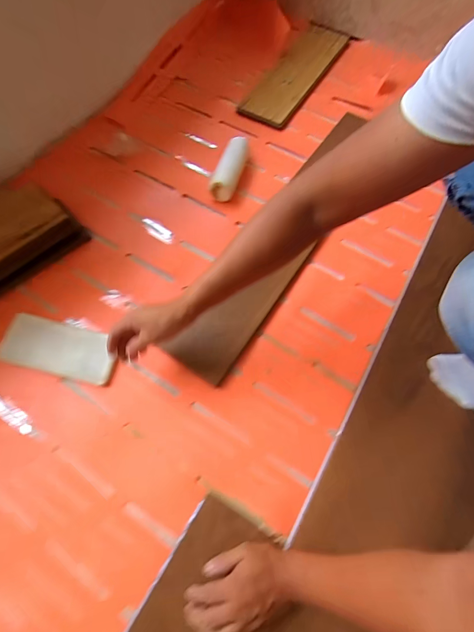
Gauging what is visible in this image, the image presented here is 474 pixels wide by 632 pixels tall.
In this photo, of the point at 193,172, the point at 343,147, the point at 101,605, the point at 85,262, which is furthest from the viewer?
the point at 193,172

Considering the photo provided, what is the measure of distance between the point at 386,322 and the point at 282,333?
22.6 centimetres

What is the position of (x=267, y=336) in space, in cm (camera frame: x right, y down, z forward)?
(6.5, 4.5, 61.5)

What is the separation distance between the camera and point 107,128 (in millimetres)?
817

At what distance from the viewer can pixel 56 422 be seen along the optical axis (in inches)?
20.56

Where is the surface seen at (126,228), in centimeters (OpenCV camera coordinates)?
(-26.8, -21.1, 70.3)

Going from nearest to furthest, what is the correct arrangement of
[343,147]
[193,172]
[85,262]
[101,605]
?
1. [343,147]
2. [101,605]
3. [85,262]
4. [193,172]

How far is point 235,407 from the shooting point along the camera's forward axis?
0.57 m

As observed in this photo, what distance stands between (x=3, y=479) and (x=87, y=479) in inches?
5.47

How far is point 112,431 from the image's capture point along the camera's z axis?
525mm

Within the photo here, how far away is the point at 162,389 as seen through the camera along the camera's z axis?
56.6 centimetres

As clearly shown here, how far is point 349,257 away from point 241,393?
0.44 metres

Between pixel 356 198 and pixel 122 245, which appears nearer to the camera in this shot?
pixel 356 198

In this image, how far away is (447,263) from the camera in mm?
649

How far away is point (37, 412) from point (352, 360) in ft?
2.04

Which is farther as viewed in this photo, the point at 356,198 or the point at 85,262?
the point at 85,262

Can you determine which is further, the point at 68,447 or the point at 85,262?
the point at 85,262

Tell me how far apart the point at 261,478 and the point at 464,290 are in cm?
42.8

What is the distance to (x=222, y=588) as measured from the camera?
1.325 feet

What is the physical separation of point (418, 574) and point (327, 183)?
0.42 metres

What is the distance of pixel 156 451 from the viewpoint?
1.688 feet

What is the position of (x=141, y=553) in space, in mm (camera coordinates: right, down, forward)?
(-155, 384, 455)

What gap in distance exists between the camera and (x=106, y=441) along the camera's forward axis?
51.6cm
